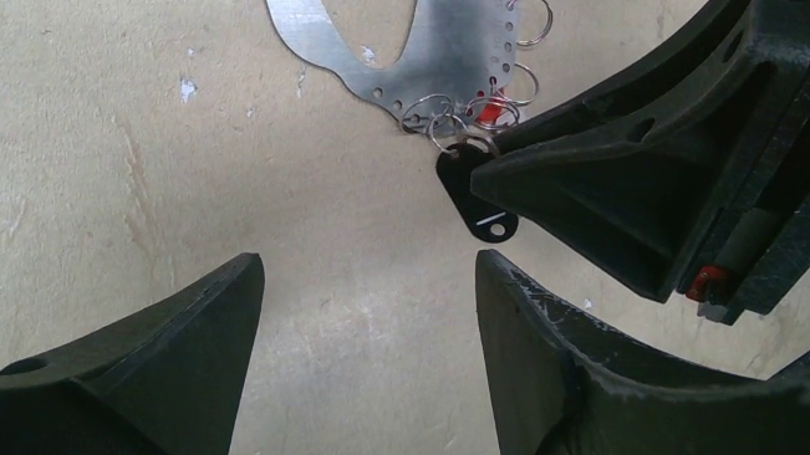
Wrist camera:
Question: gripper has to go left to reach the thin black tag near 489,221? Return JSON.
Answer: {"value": false}

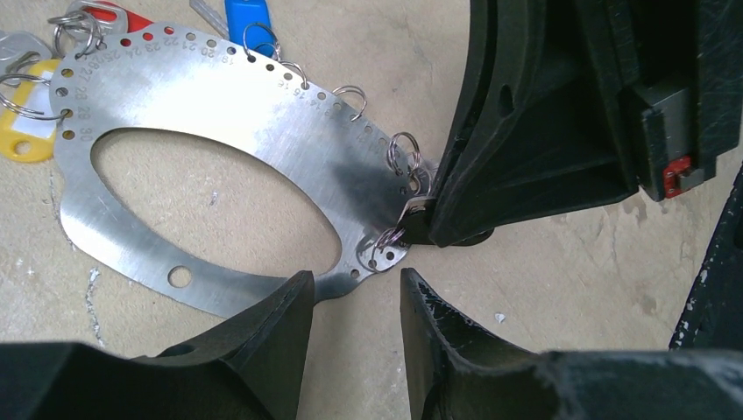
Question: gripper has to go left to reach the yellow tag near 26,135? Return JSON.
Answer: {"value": true}

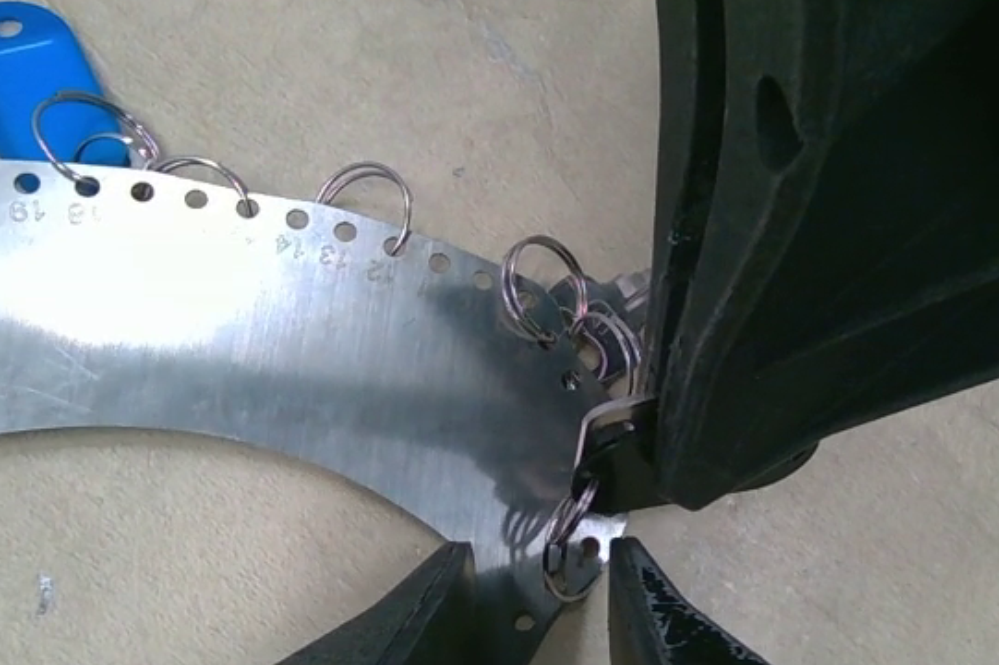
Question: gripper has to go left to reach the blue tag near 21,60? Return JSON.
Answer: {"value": true}

